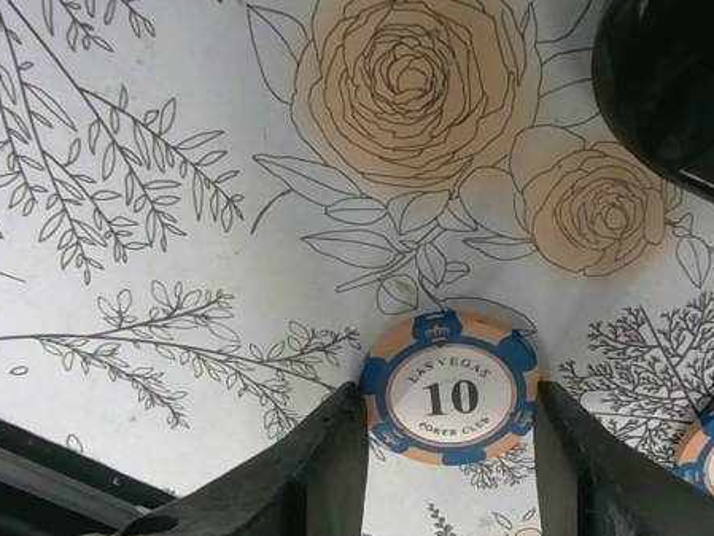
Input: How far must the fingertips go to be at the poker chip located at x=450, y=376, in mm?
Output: 7 mm.
